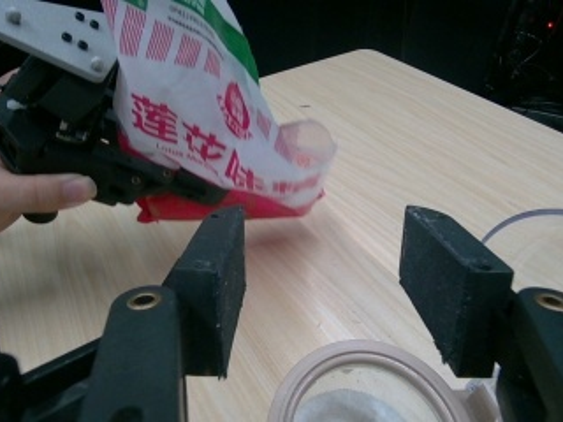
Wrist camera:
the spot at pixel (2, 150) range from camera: 21.1 centimeters.
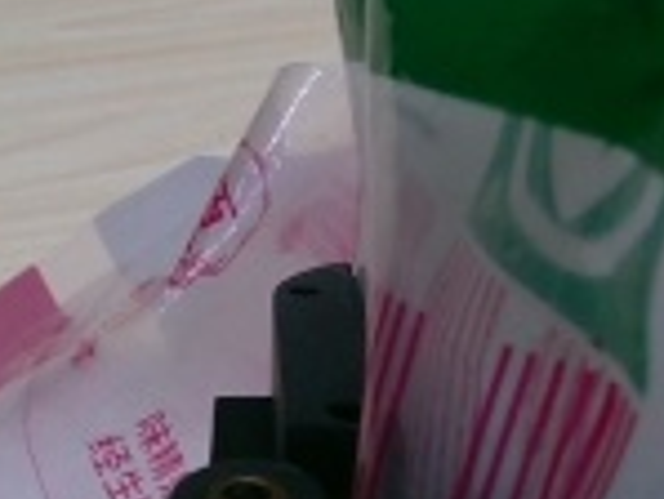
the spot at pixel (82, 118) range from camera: 29.0 centimeters.
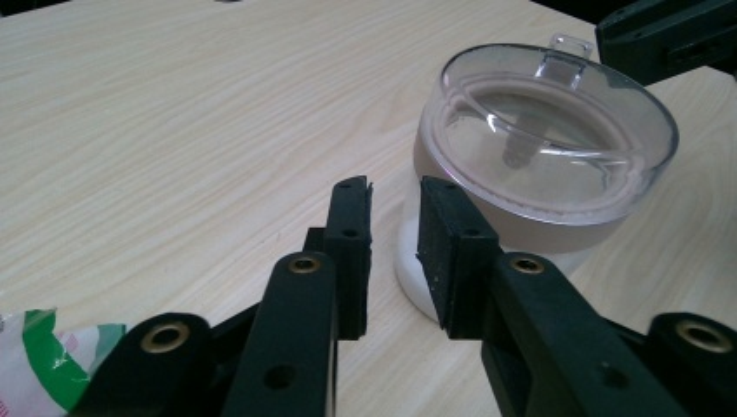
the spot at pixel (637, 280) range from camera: 20.7 centimeters.
